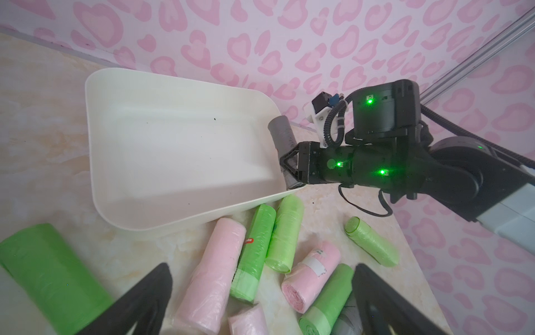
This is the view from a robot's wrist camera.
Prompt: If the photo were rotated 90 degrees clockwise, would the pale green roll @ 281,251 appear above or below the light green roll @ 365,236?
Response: Above.

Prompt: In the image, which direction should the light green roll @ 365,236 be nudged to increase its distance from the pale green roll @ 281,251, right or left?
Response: Right.

